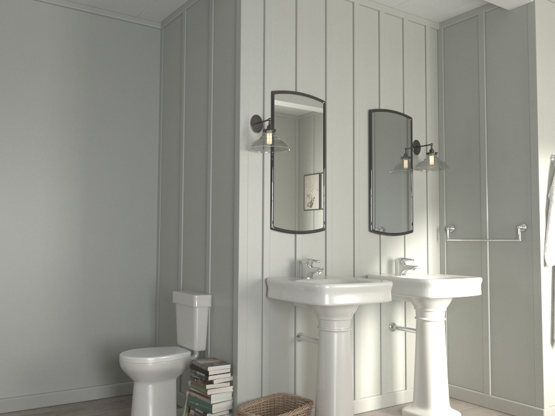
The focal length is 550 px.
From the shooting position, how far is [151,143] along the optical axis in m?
4.12

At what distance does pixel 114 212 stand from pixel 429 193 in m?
2.30

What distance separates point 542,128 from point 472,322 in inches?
54.6

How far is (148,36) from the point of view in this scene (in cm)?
415

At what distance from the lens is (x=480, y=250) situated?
3.92 meters

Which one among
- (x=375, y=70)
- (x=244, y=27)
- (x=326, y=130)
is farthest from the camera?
(x=375, y=70)

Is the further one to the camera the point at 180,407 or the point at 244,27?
the point at 180,407

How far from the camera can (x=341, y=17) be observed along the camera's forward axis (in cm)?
371

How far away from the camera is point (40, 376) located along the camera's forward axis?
141 inches

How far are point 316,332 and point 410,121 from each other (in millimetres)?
1672

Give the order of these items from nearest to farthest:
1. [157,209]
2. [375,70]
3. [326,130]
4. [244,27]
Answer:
[244,27]
[326,130]
[375,70]
[157,209]

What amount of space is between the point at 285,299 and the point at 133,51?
7.40 feet

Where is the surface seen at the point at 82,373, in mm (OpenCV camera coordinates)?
(-1345, 1142, 3746)

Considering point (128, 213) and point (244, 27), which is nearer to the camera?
point (244, 27)

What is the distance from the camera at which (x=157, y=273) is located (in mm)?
4077

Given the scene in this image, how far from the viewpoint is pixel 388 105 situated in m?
3.93

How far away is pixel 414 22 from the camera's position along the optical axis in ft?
13.6

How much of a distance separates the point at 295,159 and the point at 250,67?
616 mm

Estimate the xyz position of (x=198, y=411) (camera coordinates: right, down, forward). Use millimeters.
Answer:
(-448, 1148, 3094)

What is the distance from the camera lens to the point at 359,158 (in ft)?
12.2

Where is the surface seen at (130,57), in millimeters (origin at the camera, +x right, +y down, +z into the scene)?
(-1093, -1122, 4056)

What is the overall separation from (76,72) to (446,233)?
2911mm
